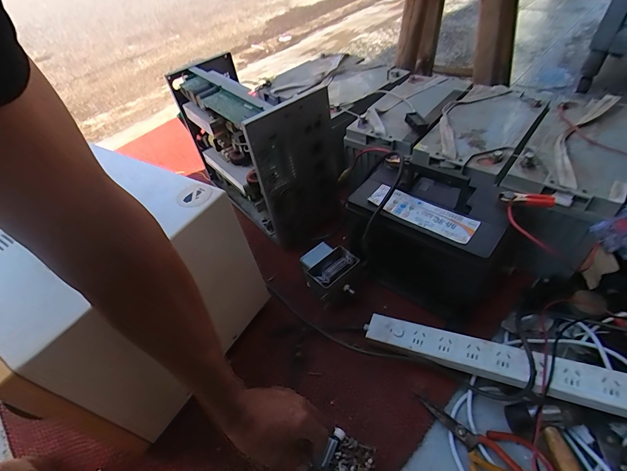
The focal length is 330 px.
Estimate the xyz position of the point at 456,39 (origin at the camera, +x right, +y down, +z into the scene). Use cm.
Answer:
(66.2, -90.5, 154.2)

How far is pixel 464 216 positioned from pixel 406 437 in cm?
35.4

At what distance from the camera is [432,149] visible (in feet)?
2.132

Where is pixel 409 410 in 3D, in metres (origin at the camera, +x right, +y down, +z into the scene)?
(0.155, 0.281, 0.538)

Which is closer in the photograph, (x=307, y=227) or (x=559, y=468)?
(x=559, y=468)

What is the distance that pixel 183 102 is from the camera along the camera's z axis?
2.742ft

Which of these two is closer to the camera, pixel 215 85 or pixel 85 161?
pixel 85 161

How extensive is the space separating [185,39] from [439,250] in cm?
266.5

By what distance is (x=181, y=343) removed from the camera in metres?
0.336

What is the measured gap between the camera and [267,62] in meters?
1.913

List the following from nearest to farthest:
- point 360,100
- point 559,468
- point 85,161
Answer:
point 85,161, point 559,468, point 360,100

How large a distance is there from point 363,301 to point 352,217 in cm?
23.3

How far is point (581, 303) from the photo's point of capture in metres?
0.563

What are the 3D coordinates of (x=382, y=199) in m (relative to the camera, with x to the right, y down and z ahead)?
(0.122, -0.064, 0.596)

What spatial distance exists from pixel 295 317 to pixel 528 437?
1.355 ft

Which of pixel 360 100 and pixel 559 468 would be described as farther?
pixel 360 100

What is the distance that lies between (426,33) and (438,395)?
1075 millimetres

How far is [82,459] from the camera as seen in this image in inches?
20.96

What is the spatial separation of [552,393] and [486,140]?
0.447 m

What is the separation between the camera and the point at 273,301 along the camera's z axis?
699 millimetres

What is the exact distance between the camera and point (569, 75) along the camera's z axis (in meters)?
1.162

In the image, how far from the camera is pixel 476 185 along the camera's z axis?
1.940 feet

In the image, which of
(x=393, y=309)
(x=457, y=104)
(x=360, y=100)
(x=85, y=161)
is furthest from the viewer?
(x=360, y=100)
